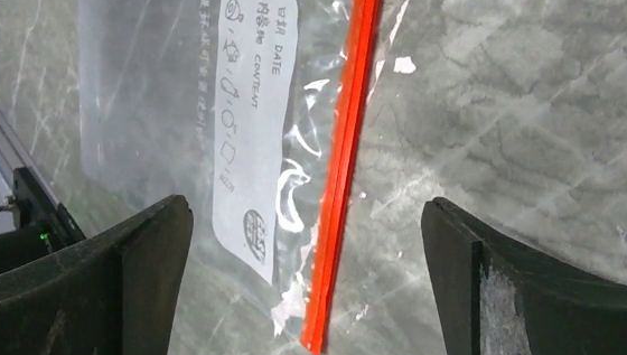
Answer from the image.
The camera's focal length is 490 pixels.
Of the spot at pixel (468, 109) and the spot at pixel (75, 46), which one is farther from the camera?
the spot at pixel (75, 46)

How far from the camera would you say the spot at pixel (383, 59) is?
6.9 inches

Tell me the distance from the viewpoint to the spot at pixel (20, 263).
15.3 inches

The spot at pixel (404, 167) is less than 4.9 inches from camera, true?
no

What's the range from the camera to the spot at pixel (114, 273)?
3.8 inches

So how far away from us is the spot at pixel (118, 250) in this picture?
3.9 inches

Quick check: how far is the spot at pixel (118, 250) from the spot at pixel (75, 46)?
12.2 inches

